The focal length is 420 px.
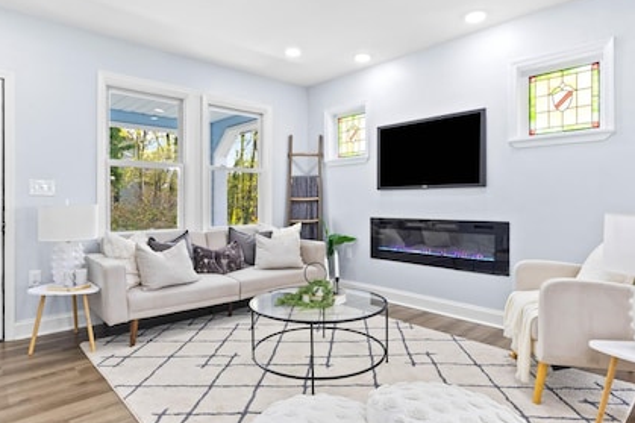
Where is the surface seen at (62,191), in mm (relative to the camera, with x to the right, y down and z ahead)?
(-2136, -169, 3652)

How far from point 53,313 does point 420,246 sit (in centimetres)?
332

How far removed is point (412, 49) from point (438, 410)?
355 cm

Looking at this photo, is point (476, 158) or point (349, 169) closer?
point (476, 158)

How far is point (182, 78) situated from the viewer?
4387mm

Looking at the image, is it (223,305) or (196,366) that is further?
(223,305)

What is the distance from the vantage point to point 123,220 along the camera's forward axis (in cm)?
408

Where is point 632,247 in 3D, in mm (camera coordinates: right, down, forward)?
(1362, 156, 1789)

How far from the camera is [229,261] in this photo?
4.06 metres

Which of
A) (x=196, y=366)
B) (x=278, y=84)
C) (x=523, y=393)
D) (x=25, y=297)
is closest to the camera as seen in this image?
(x=523, y=393)

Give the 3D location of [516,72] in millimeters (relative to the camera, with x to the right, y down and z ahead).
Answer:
(1667, -1170, 3487)

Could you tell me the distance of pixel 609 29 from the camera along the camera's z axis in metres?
3.00

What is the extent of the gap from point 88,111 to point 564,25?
401 centimetres

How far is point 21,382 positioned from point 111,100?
2527 mm

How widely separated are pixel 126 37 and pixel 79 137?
102cm

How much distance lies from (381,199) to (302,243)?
99 centimetres

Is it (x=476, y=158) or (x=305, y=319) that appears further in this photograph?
(x=476, y=158)

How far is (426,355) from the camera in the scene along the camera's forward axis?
2.93m

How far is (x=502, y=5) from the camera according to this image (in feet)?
10.7

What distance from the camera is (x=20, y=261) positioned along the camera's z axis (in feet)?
11.3

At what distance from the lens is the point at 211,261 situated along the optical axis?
3972mm

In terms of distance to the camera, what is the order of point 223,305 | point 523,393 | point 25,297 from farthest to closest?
point 223,305 → point 25,297 → point 523,393

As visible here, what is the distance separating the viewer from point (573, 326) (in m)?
2.14
